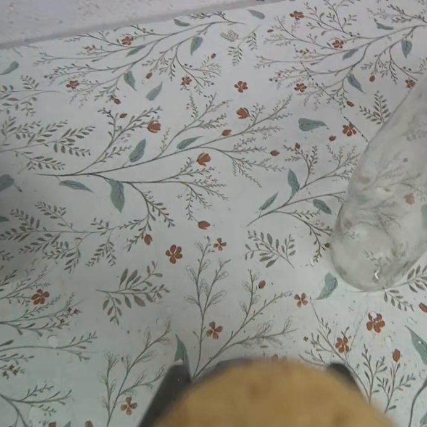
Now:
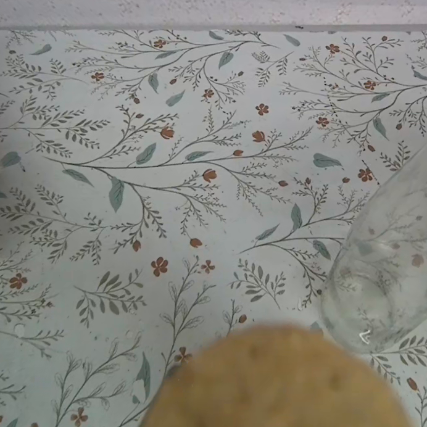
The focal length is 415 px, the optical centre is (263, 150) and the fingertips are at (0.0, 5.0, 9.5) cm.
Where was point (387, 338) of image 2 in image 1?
[395, 272]
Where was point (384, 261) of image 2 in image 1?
[380, 205]
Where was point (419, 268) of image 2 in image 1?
[414, 205]
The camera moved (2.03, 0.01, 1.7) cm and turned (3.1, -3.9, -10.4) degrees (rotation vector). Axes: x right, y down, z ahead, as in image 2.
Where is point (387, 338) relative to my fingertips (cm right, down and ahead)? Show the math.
Match in image 1: (395, 272)
Lens distortion: small, but non-square pixels can throw off triangulation
Depth ~ 32.4 cm
Right of the camera ~ 9.7 cm
Down from the camera ~ 13.8 cm
Offset = (right, down, depth) - fingertips = (9.7, 13.8, 32.4) - (0.0, 5.0, 9.5) = (9.7, 8.8, 22.9) cm
Between the fingers? no
